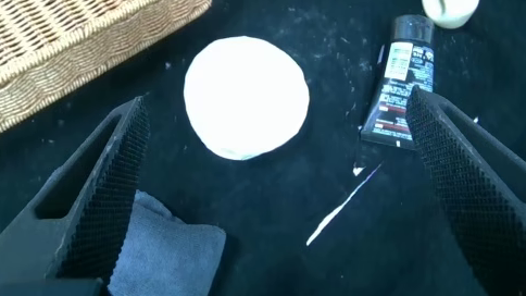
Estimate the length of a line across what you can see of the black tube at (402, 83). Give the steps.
Actual span ≈ 12.9 cm
Opposite edges: (388, 144), (419, 15)
Span in the image = √((419 - 388)² + (144 - 15)²) = 133 px
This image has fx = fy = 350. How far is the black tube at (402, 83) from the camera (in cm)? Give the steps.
Depth = focal length · actual span / span in the image = 350 · 12.9 / 133 = 33.9 cm
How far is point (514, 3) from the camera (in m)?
0.444
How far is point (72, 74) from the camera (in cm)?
28.0
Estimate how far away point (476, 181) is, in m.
0.084
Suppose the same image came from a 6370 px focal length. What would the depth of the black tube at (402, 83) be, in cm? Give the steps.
Depth = focal length · actual span / span in the image = 6370 · 12.9 / 133 = 617.8 cm
